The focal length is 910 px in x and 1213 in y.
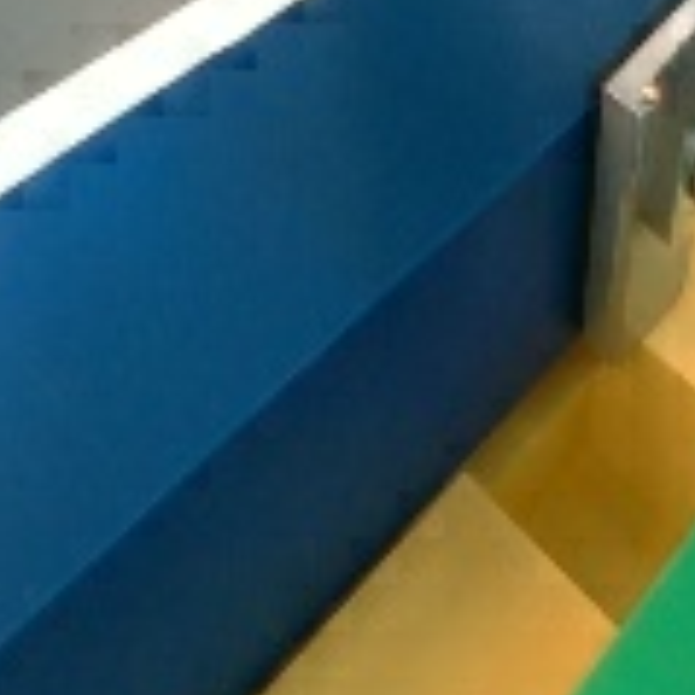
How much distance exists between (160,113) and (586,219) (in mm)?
59

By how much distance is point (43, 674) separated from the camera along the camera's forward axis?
0.090 metres

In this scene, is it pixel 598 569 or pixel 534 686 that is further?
pixel 598 569

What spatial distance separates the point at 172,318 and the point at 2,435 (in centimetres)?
1.9

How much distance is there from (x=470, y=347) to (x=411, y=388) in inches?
0.43

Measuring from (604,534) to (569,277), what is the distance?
37 mm

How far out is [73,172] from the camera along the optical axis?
116 mm

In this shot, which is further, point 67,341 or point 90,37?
point 90,37

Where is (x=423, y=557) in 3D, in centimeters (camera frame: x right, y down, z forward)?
(1.0, 2.1, 12.0)

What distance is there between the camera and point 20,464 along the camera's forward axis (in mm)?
94

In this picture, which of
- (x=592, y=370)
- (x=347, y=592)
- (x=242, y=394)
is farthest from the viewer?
(x=592, y=370)

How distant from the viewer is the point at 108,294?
10.5cm

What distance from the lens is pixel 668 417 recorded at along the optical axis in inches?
5.46

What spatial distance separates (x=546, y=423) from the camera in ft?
0.464

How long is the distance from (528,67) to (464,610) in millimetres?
55

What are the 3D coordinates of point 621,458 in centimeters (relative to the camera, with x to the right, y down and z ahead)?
(4.7, 1.4, 15.1)

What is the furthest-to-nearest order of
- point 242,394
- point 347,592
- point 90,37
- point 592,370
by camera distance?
point 90,37, point 592,370, point 347,592, point 242,394

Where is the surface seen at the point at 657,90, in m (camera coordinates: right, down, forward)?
(0.039, -0.025, 0.113)

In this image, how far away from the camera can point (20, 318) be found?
0.341 feet

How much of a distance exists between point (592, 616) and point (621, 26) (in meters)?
0.062

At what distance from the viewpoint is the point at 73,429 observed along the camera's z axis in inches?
3.76

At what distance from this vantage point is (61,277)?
0.107 meters

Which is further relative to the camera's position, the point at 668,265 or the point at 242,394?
the point at 668,265
